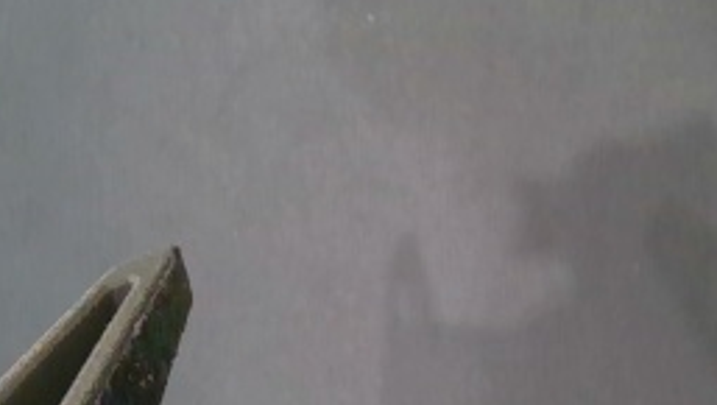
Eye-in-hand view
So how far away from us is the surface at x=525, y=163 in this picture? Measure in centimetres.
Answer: 26.3 cm
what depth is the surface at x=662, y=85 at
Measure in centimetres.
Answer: 25.1 cm
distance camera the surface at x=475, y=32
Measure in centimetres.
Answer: 26.5 cm
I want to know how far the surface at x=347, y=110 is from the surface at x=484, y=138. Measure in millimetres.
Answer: 42 mm
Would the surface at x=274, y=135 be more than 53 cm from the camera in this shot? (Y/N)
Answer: N
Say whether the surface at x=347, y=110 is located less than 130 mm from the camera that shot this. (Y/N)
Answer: N
